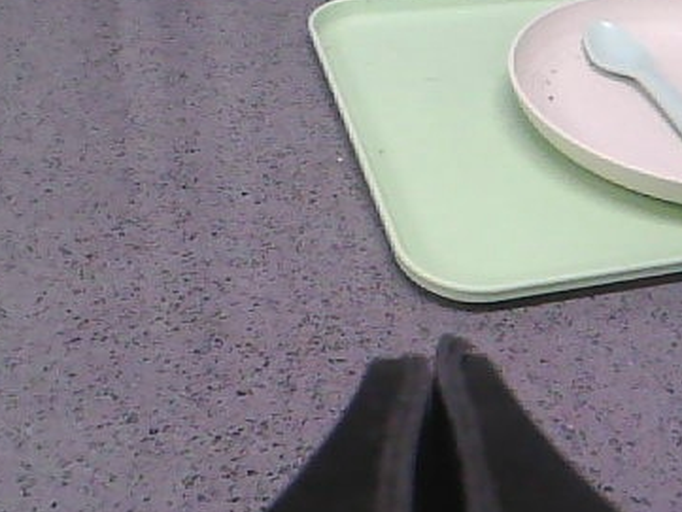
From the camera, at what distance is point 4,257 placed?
396mm

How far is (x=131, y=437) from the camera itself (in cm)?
32.6

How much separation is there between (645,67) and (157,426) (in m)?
0.323

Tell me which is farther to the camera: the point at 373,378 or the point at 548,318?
the point at 548,318

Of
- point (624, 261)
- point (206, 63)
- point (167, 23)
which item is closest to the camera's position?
point (624, 261)

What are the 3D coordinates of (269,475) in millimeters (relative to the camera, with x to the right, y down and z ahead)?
(-23, 71, 313)

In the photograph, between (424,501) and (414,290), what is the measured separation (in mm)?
276

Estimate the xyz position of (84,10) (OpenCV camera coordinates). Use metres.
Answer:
(-0.152, -0.147, 0.565)

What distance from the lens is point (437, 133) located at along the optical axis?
464 mm

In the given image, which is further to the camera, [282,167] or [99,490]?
[282,167]

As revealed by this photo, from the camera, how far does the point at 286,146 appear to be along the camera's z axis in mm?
457

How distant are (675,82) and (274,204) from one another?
0.776 ft

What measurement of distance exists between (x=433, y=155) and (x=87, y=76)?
195 mm

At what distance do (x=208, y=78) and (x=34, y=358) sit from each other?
0.676 feet

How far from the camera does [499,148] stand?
17.85 inches

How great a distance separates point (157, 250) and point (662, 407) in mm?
212

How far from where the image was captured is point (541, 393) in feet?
1.105

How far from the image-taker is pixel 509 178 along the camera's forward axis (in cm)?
43.3

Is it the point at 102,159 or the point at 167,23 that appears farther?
the point at 167,23

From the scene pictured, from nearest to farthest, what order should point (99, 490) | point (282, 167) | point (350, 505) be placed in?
point (350, 505) < point (99, 490) < point (282, 167)

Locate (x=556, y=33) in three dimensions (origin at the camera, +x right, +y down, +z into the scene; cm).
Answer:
(12.1, -12.6, 51.0)

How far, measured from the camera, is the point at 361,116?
1.559ft

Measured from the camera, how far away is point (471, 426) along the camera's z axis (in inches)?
3.81
